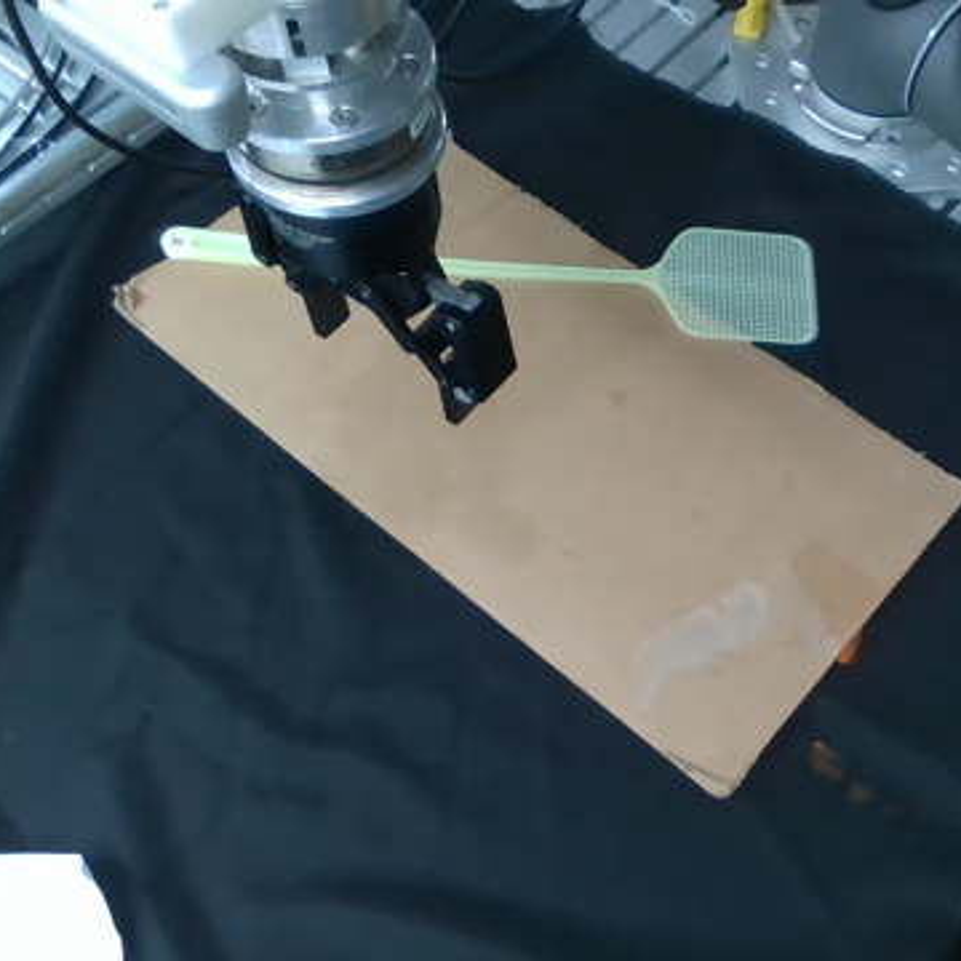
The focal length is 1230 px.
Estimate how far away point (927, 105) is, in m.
0.919
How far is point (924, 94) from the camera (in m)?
0.914
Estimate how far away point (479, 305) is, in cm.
54.6
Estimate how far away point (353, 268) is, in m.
0.527
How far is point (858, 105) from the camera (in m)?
0.987
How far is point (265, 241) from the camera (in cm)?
60.9
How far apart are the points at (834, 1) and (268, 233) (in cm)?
53.2
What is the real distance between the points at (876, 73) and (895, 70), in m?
0.022
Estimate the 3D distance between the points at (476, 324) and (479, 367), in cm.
2.4
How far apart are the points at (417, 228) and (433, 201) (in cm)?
1.5
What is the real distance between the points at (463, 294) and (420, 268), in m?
0.023
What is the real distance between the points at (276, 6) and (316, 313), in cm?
23.6
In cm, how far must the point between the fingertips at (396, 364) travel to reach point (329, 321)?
4.3
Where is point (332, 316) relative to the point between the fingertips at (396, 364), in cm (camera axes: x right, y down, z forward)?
-3.5, -2.6, 0.5
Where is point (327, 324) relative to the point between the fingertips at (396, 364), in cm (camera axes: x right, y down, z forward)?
-3.8, -2.2, 0.4
